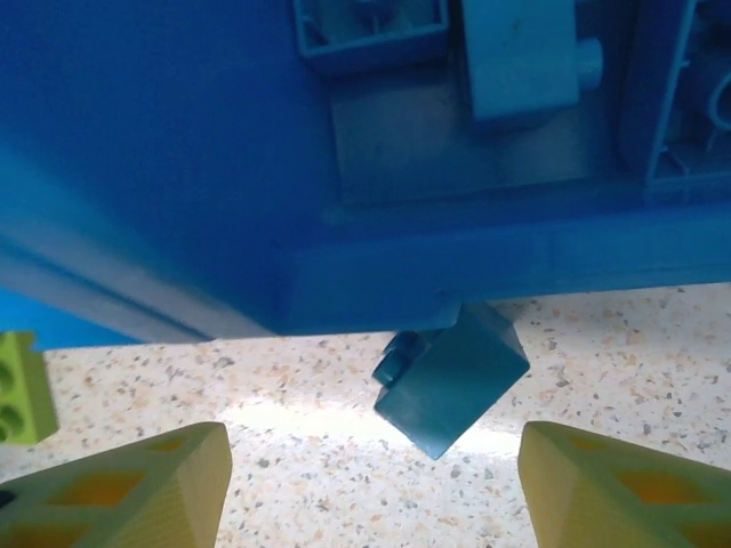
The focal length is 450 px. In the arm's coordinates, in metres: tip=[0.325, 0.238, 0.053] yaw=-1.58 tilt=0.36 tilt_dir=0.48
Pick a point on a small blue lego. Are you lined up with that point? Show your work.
Small blue lego: at (451, 383)
Spot straight below the gripper: (381, 422)
Gap right in the picture ≈ 0.016 m
Gap up in the picture ≈ 0.011 m
Picture right, in the arm's axes = (cos(yaw), sin(yaw)) = (cos(-1.58), sin(-1.58)) = (-0.009, -1.000)
Picture up, in the arm's axes = (-sin(yaw), cos(yaw)) = (1.000, -0.009)
Move = gap right × picture right + gap up × picture up = 0.016 × (-0.009, -1.000) + 0.011 × (1.000, -0.009) = (0.011, -0.016) m
Target = tip + move = (0.325, 0.238) + (0.011, -0.016) = (0.336, 0.222) m
Length of the move = √(0.011² + (-0.016)²) = 0.019 m
Lined up (within 0.02 m)? 0.019 < 0.02, so yes
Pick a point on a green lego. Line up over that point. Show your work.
Green lego: at (17, 388)
Spot straight below the gripper: (381, 422)
Gap right in the picture ≈ -0.129 m
Gap up in the picture ≈ -0.009 m (measured parallel to the ground, though from here the point appears above the landing spot)
Picture right, in the arm's axes = (cos(yaw), sin(yaw)) = (cos(-1.58), sin(-1.58)) = (-0.009, -1.000)
Picture up, in the arm's axes = (-sin(yaw), cos(yaw)) = (1.000, -0.009)
Move = gap right × picture right + gap up × picture up = -0.129 × (-0.009, -1.000) + (-0.009) × (1.000, -0.009) = (-0.008, 0.129) m
Target = tip + move = (0.325, 0.238) + (-0.008, 0.129) = (0.317, 0.367) m
Length of the move = √((-0.008)² + 0.129²) = 0.129 m
Lined up to begin with (within 0.02 m)? 0.129 ≥ 0.02, so no
